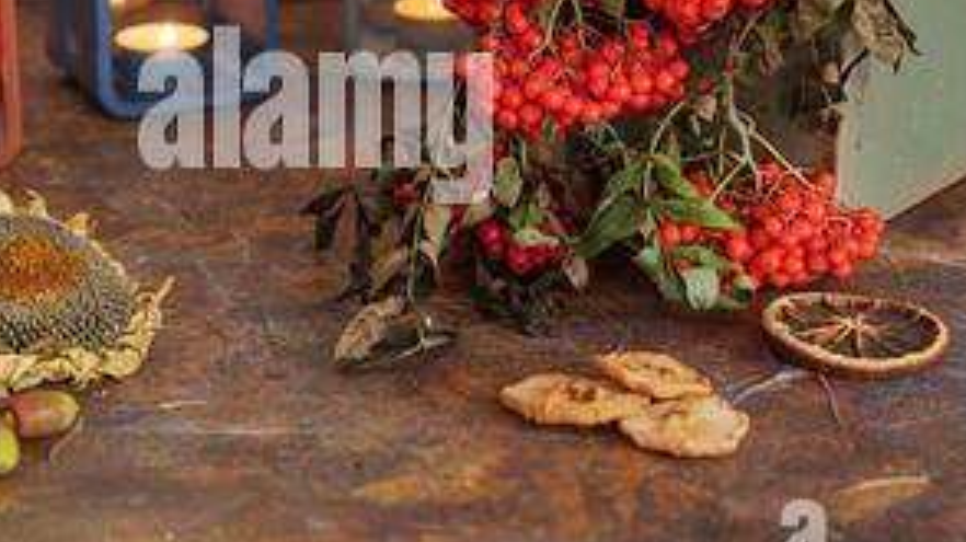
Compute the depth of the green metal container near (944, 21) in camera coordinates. ~1191 mm
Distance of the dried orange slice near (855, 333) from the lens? ~1097 mm
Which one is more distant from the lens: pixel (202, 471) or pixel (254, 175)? pixel (254, 175)
